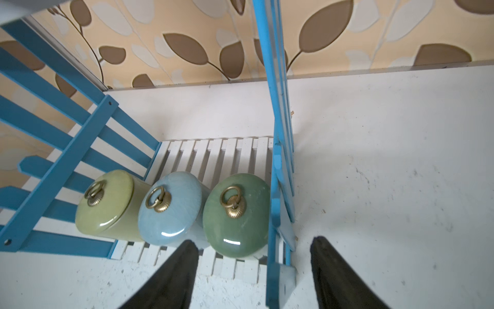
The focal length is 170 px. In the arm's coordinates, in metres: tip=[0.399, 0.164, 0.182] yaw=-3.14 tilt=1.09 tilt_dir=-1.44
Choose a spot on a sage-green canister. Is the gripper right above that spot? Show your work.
Sage-green canister: pixel (108, 206)
Spot straight below the gripper: (281, 269)
Gap right in the picture ≈ -0.202 m
Gap up in the picture ≈ 0.057 m
Picture right, in the arm's axes = (cos(yaw), sin(yaw)) = (cos(-3.14), sin(-3.14)) = (-1.000, -0.002)
Picture up, in the arm's axes = (-sin(yaw), cos(yaw)) = (0.002, -1.000)
Move = gap right × picture right + gap up × picture up = -0.202 × (-1.000, -0.002) + 0.057 × (0.002, -1.000) = (0.202, -0.057) m
New position = tip + move = (0.399, 0.164) + (0.202, -0.057) = (0.601, 0.107) m
Distance to move = √(0.202² + (-0.057)²) = 0.210 m
Lined up (within 0.02 m)? 0.210 ≥ 0.02, so no
